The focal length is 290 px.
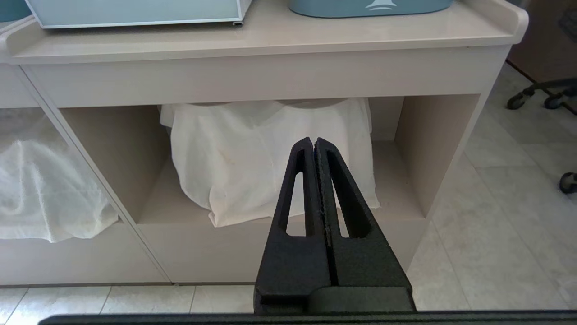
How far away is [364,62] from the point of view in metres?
0.493

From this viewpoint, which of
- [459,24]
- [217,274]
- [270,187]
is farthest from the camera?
[217,274]

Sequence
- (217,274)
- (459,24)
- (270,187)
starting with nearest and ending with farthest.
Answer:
(459,24)
(270,187)
(217,274)

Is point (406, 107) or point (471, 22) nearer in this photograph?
point (471, 22)

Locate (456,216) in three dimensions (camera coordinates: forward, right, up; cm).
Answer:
(127.2, 72.1, -23.8)

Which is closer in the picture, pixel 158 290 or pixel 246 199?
pixel 246 199

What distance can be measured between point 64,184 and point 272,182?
0.584 m

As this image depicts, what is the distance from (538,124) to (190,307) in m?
2.009

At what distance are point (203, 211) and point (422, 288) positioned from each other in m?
0.830

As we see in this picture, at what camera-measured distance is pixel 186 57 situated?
0.485 metres

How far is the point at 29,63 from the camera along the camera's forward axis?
0.494 metres

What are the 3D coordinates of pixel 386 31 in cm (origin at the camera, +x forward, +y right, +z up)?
(49.7, 16.2, 22.0)

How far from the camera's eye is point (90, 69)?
50.5 centimetres

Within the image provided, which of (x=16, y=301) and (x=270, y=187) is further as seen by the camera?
(x=16, y=301)

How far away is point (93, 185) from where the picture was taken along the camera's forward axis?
2.687ft

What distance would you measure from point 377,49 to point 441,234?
3.315 ft

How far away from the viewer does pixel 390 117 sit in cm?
98.8

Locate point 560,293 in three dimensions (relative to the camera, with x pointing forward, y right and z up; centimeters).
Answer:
(105.3, 96.8, -47.1)

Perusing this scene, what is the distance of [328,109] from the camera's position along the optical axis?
2.212ft

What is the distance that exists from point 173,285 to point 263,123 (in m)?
0.776

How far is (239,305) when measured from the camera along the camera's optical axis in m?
1.041

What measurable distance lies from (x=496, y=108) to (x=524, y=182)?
0.577 m

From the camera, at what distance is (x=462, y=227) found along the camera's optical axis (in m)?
1.235
